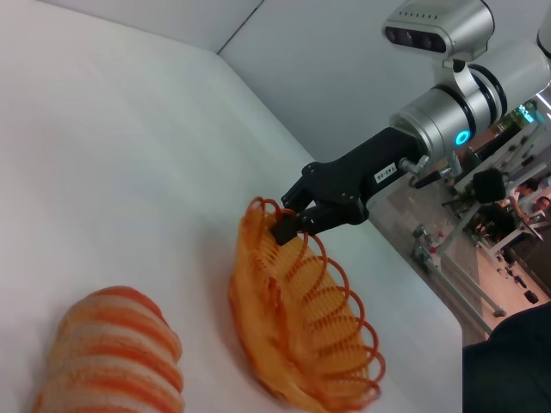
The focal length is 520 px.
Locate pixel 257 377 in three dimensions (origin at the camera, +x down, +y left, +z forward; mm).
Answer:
(108, 8, 338)

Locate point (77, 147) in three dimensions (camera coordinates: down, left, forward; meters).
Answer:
(-0.044, 0.137, 0.376)

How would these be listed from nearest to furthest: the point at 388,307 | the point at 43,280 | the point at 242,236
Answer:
the point at 43,280 → the point at 242,236 → the point at 388,307

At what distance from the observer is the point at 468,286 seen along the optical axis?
13.147 feet

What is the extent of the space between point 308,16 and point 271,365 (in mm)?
649

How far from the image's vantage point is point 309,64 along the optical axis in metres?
0.862

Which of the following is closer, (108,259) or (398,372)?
(108,259)

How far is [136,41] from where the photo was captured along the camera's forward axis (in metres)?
0.624

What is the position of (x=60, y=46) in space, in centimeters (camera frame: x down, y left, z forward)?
(-14.4, 18.5, 46.9)

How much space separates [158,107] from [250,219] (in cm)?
18.8

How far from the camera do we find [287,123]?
2.957ft

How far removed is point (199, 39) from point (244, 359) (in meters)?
0.582

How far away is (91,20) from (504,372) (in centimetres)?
67.9

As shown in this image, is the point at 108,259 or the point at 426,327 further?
the point at 426,327

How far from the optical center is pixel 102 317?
23.6 centimetres

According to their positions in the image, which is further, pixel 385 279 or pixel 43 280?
pixel 385 279

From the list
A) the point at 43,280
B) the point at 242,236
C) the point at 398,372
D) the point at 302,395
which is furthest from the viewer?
the point at 398,372

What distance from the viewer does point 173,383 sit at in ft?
0.763

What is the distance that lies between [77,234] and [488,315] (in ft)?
13.157

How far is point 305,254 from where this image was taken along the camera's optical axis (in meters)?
0.439

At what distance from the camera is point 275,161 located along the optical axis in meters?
0.686

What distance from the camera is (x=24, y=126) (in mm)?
348

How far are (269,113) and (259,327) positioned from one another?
54.6 cm
